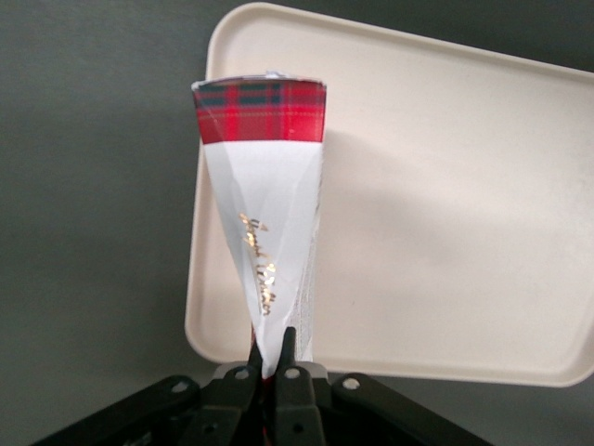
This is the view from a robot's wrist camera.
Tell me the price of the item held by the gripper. Can't tell from the photo.
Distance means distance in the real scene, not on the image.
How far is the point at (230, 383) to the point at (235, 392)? 6 millimeters
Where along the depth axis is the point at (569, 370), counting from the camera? 348 millimeters
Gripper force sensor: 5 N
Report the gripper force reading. 5 N
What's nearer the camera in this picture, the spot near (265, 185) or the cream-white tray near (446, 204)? the spot near (265, 185)
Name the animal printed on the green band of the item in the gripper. The band is red plaid rather than green, and it has no animal on it.
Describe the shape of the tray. The tray is a rectangle with rounded corners.
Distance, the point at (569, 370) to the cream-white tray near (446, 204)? 221 millimeters
